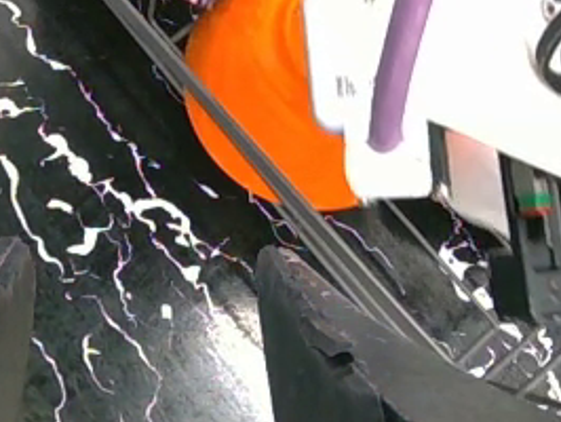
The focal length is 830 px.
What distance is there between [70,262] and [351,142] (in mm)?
201

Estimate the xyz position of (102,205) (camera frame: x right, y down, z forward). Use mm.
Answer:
(-83, -2, 374)

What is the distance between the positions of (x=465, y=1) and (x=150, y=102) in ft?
0.67

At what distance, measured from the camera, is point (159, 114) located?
15.31 inches

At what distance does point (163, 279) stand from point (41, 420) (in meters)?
0.08

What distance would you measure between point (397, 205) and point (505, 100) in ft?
0.64

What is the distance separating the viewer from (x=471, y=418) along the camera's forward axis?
79 millimetres

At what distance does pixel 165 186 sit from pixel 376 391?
303mm

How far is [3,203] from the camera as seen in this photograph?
14.28 inches

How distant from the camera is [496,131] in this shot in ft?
0.70

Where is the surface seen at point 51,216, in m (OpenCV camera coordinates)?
(-0.105, 0.003, 0.367)

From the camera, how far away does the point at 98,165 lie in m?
0.38

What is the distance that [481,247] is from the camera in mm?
414

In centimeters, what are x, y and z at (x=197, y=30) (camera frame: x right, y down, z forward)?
(-3.6, -7.7, 34.5)

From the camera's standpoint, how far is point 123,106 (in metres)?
0.39

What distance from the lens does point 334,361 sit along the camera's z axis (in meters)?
0.10

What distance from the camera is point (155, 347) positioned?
0.37 metres

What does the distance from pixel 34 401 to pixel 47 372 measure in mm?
13
